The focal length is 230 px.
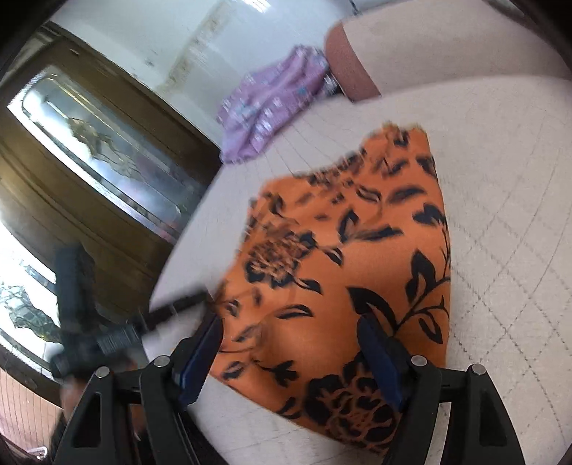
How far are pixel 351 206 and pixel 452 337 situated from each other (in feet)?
0.446

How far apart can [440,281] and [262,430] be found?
195 mm

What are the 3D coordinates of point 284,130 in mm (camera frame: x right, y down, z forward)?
(-4, -284, 579)

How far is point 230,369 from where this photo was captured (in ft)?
0.536

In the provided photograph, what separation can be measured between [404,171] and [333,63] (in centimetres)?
47.9

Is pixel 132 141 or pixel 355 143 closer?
pixel 355 143

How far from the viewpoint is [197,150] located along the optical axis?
1.093 m

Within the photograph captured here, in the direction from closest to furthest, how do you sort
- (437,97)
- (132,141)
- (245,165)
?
(437,97), (245,165), (132,141)

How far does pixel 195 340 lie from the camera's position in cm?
8.2

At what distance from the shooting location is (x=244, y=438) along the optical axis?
0.486 ft

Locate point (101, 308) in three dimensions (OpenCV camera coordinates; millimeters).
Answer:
(-834, 316, 711)

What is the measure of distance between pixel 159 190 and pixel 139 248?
29.4 centimetres

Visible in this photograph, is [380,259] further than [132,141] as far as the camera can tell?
No

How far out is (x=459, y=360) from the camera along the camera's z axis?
98mm

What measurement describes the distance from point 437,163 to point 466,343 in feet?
0.647

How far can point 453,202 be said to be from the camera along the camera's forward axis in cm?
17.3

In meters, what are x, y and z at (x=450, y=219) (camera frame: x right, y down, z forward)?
(0.151, -0.016, 0.167)

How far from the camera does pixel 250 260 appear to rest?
0.230 m

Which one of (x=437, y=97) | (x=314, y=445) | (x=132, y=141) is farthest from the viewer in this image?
(x=132, y=141)

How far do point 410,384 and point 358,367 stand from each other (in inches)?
2.27

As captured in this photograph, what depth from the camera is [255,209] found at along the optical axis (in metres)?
0.275

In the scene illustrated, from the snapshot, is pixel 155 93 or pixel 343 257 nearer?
pixel 343 257

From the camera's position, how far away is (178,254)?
0.606 m
